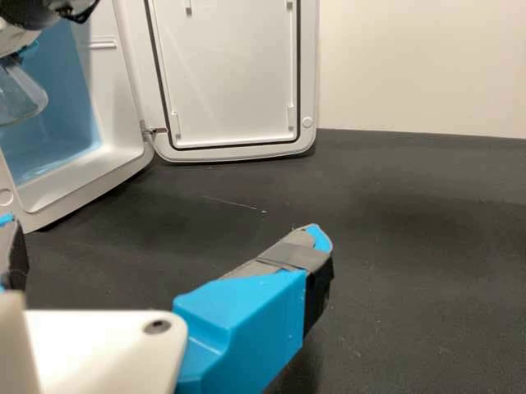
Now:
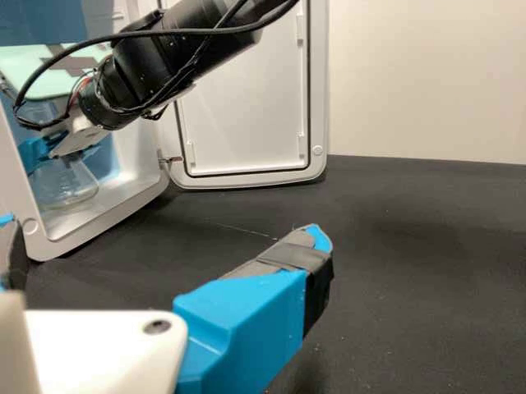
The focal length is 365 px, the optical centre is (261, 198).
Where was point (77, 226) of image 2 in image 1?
[55, 198]
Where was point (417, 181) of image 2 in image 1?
[407, 154]
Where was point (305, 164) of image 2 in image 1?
[294, 137]
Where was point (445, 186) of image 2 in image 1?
[435, 159]
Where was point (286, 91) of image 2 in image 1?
[275, 59]
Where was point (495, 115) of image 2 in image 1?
[486, 87]
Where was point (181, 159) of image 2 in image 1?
[165, 131]
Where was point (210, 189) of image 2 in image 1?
[197, 162]
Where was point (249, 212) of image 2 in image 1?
[237, 185]
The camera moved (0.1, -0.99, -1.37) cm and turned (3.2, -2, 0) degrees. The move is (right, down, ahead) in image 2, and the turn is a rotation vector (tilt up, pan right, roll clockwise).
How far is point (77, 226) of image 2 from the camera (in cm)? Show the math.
Same point in image 1: (55, 198)
Lens distortion: small
With the camera's turn undone = (55, 198) rotated by (-3.2, 2, 0) degrees = (71, 218)
Shift in y = 218 - 226 = -8 px, too small to triangulate
Estimated depth ≈ 49.4 cm
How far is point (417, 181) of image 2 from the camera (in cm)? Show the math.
Same point in image 1: (407, 154)
Lens distortion: small
With the camera's turn undone = (407, 154) rotated by (-3.2, 2, 0) degrees = (421, 174)
Shift in y = 174 - 181 = -7 px, too small to triangulate
Estimated depth ≈ 61.8 cm
